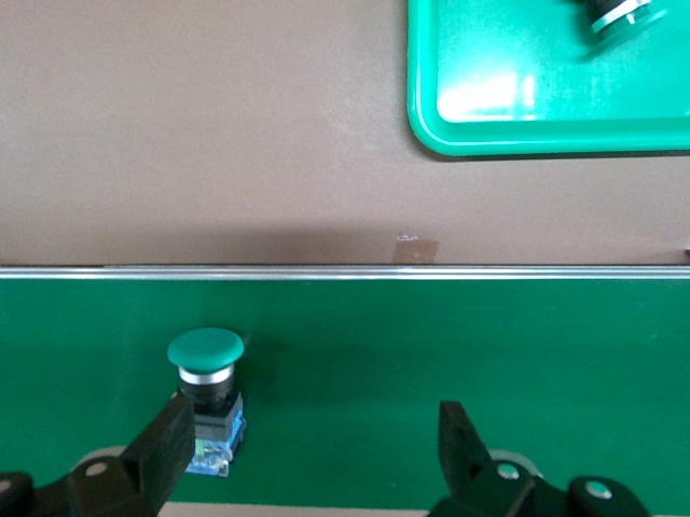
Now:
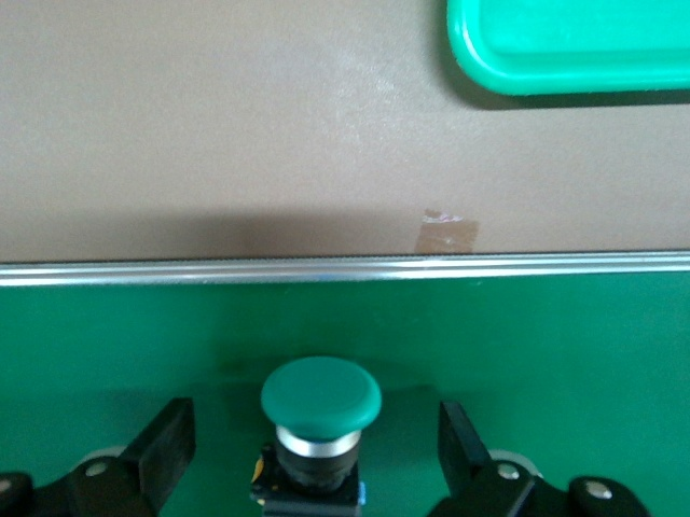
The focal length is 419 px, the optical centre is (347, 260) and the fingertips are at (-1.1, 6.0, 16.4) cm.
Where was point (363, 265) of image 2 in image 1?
[353, 270]
